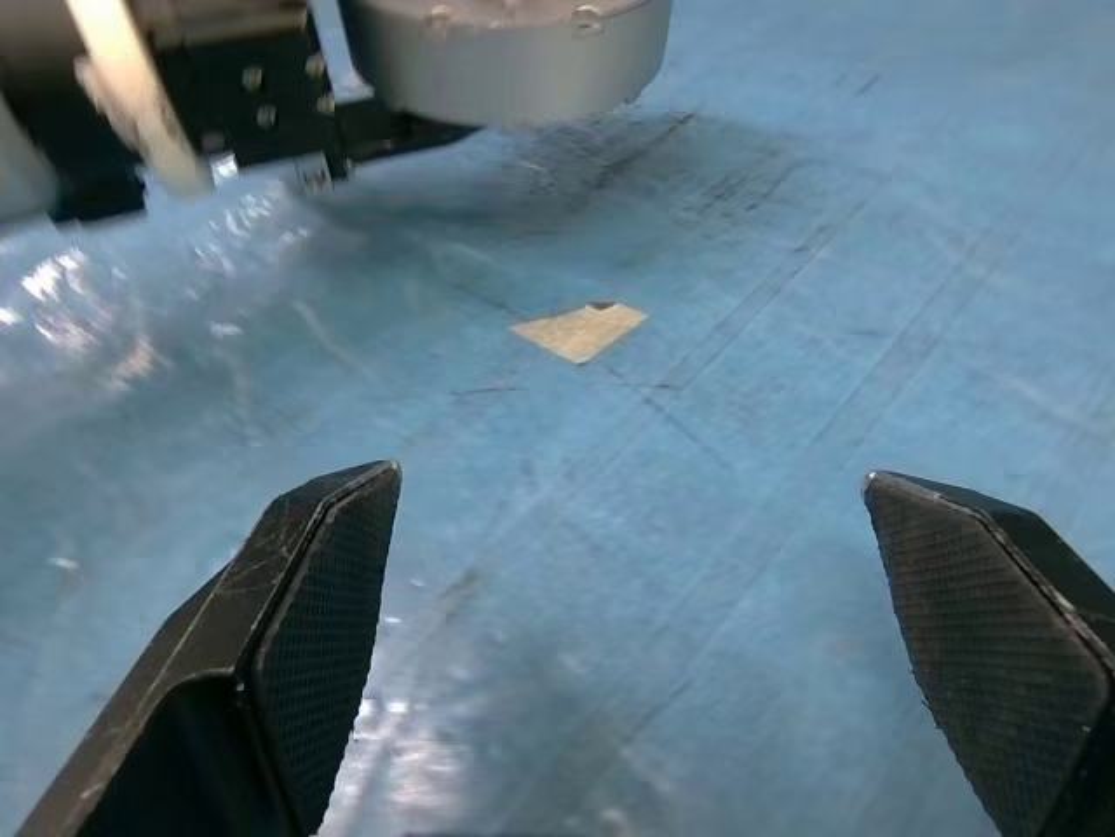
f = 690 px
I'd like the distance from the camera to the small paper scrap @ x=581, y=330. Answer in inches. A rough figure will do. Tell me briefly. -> The distance between the lens and the small paper scrap @ x=581, y=330 is 7 inches.
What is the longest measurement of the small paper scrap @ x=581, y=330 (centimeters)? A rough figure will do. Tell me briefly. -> Physically, the small paper scrap @ x=581, y=330 is about 3 centimeters in length.
